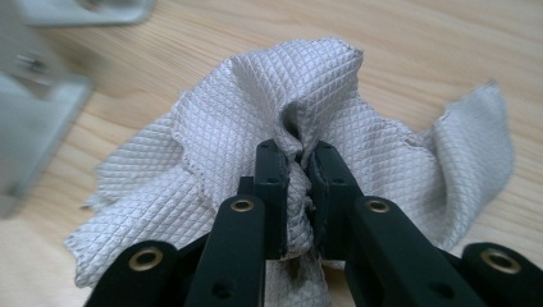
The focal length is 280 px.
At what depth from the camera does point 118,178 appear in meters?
0.12

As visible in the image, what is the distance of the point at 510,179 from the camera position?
0.12 meters

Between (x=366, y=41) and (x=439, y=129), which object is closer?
(x=439, y=129)

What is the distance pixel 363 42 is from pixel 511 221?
4.83 inches

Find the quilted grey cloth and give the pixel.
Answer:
(243, 128)

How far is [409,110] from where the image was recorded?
0.489 ft

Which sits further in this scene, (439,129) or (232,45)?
(232,45)

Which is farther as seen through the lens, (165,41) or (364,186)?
(165,41)

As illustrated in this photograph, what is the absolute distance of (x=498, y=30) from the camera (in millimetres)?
175

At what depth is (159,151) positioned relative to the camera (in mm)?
121

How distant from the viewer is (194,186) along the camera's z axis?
0.11 m

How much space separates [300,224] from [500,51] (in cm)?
17.4

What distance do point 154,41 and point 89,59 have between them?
0.04m

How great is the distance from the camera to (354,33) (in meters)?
0.18

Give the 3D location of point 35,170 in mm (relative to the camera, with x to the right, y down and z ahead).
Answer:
(-119, 9, 140)

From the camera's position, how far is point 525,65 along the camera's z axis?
160mm

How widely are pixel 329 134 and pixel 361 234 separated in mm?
49

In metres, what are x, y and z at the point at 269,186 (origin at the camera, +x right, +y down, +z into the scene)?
(0.000, 0.009, 0.076)
